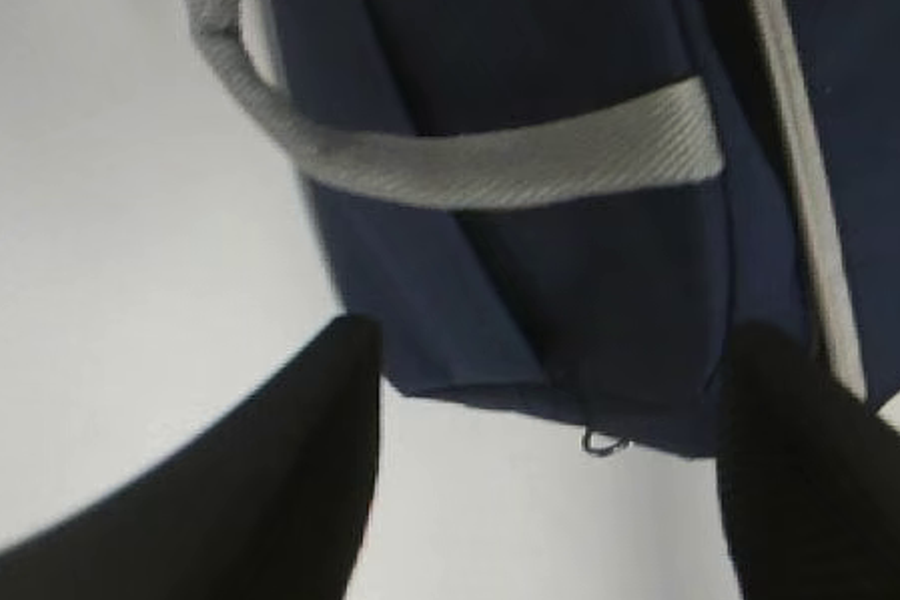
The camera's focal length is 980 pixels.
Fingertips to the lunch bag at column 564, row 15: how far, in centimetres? 13.2
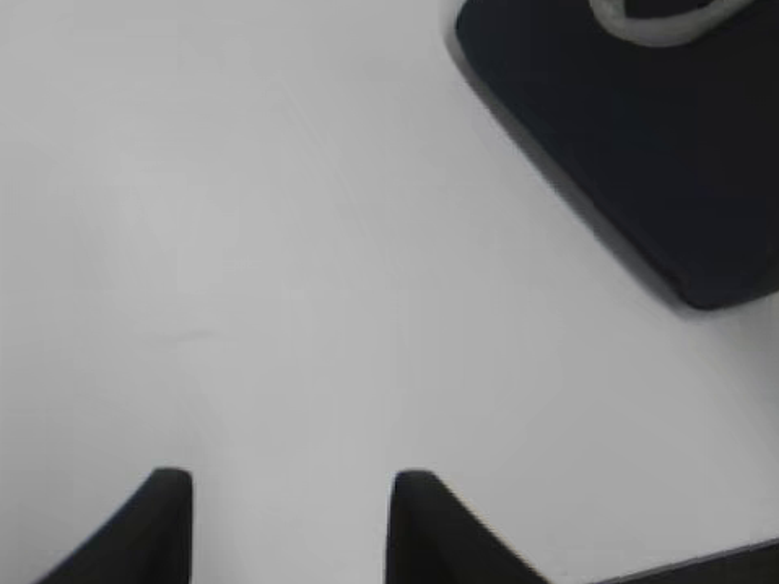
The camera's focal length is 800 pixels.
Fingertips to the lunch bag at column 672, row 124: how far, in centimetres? 36.3
